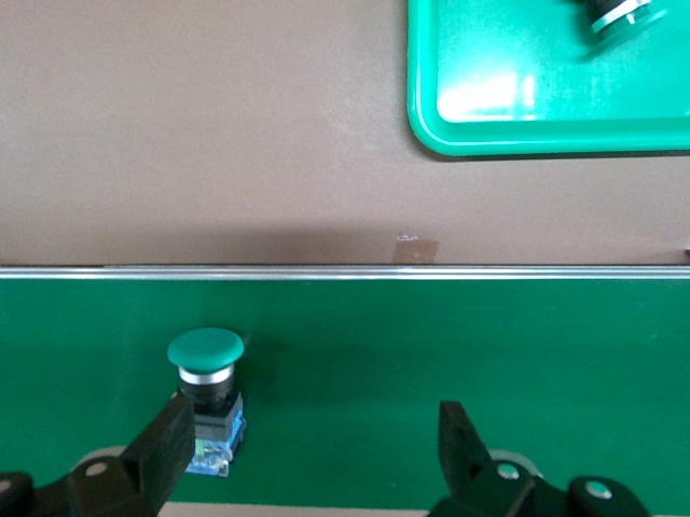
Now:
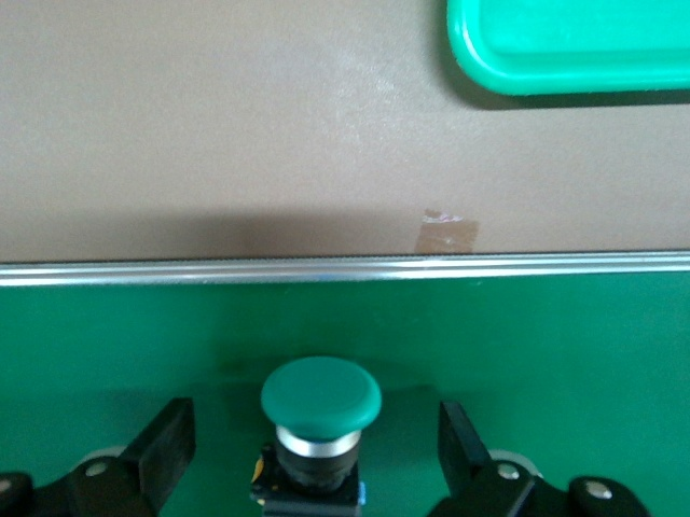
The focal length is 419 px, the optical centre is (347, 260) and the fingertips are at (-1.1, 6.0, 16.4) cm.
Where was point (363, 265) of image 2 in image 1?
[353, 270]
